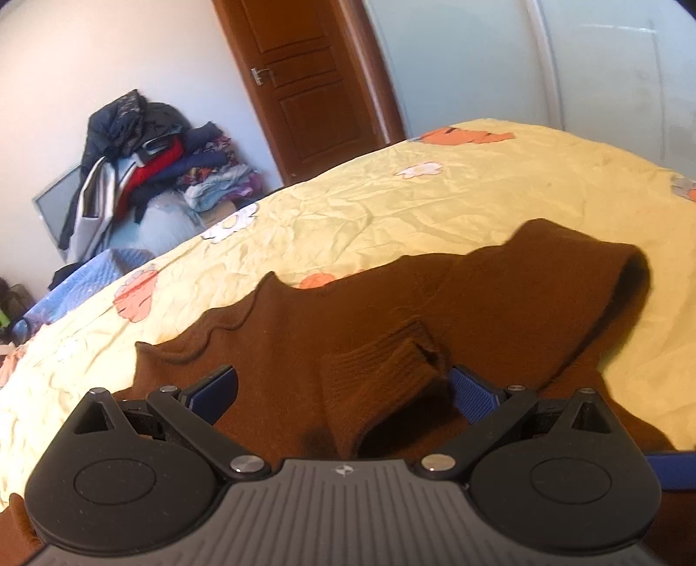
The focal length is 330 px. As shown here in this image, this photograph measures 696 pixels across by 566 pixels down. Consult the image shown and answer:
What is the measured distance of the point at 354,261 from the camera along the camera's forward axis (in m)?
0.278

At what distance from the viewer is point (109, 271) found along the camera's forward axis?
0.656m

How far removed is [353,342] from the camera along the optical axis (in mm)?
198

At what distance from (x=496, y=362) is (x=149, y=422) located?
6.02 inches

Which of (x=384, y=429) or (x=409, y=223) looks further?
(x=409, y=223)

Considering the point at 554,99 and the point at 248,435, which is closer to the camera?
the point at 248,435

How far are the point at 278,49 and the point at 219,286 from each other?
221.4 cm

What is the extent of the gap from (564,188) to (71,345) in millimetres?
644

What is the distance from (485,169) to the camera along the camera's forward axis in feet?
1.101

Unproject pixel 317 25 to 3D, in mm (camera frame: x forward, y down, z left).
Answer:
(1754, -1951, 168)

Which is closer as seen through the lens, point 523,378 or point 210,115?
point 523,378

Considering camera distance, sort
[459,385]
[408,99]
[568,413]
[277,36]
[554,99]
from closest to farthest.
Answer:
1. [568,413]
2. [459,385]
3. [554,99]
4. [408,99]
5. [277,36]

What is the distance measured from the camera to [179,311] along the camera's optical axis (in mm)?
316

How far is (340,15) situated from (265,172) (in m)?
1.375

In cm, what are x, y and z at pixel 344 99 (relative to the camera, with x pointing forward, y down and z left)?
(207.1, -142.2, -3.0)

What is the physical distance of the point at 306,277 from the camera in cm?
28.5

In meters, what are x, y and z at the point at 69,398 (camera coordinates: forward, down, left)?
(0.254, 0.116, 0.302)

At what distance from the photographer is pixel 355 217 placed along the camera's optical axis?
341mm

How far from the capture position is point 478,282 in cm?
19.4

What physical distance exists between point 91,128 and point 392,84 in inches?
66.66

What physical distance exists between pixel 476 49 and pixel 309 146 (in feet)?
5.208

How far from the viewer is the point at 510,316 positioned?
0.540 ft

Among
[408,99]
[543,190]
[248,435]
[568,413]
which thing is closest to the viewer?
[568,413]
